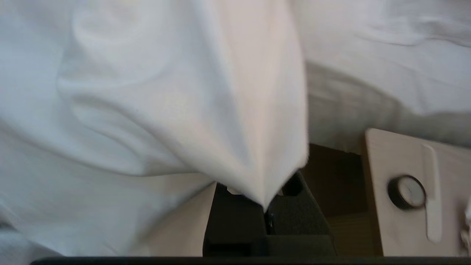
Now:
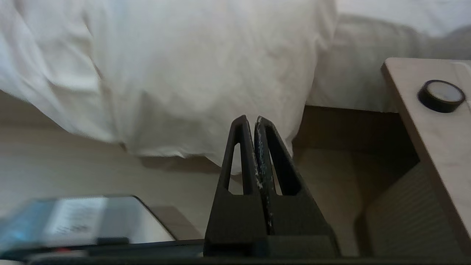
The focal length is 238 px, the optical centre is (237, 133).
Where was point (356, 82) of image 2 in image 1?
[330, 132]
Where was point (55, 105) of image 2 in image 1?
out of view
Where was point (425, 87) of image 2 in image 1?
[396, 181]
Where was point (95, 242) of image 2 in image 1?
out of view
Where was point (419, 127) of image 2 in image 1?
[381, 227]
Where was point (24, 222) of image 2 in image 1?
out of view
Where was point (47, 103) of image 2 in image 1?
out of view
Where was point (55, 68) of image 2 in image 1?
out of view
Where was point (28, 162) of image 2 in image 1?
out of view
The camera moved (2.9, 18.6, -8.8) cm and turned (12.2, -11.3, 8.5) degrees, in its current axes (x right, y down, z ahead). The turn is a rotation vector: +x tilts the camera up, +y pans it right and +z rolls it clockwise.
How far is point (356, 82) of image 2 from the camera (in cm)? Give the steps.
Same point in image 1: (330, 132)
Lens distortion: small
Corrected for the turn = (330, 132) rotated by (-12.2, 11.3, -8.5) degrees = (394, 167)
Shift in y = 167 − 82 = 85 px
Pixels from centre = 167 − 133 = 34 px
Depth = (focal length × move down − pixels from centre × move ahead) ÷ shift = (238 × 18.6 − 34 × (-8.8)) ÷ 85 = (4426.8 − (-299.2)) ÷ 85 = 4726 ÷ 85 = 55.6 cm
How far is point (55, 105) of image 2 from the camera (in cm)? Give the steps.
Same point in image 1: out of view, so can't triangulate
Estimated depth ≈ 43.9 cm
